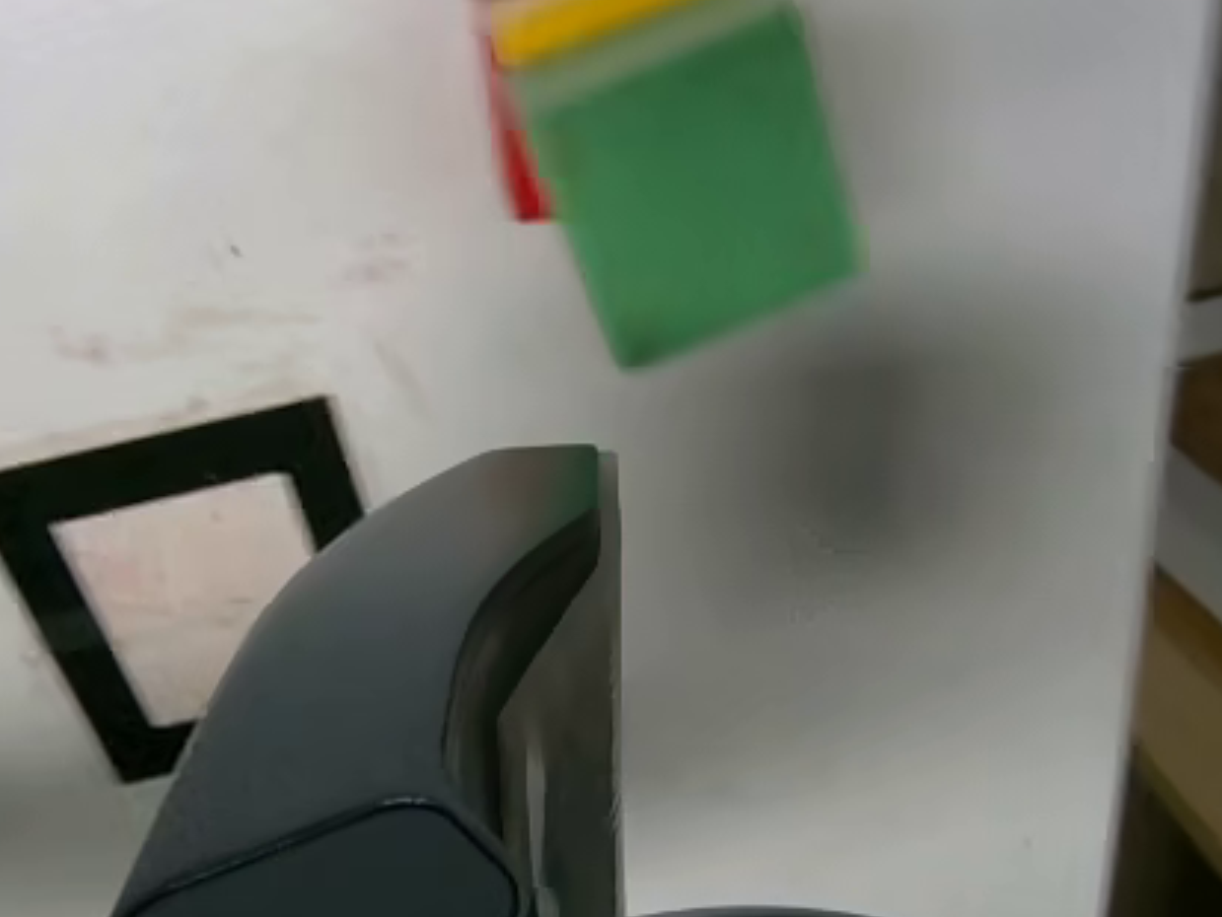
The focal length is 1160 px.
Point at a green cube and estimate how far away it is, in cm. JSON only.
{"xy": [690, 176], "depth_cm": 17.5}
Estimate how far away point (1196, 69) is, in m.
0.28
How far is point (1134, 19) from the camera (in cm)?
27.3
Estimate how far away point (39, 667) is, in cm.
32.3
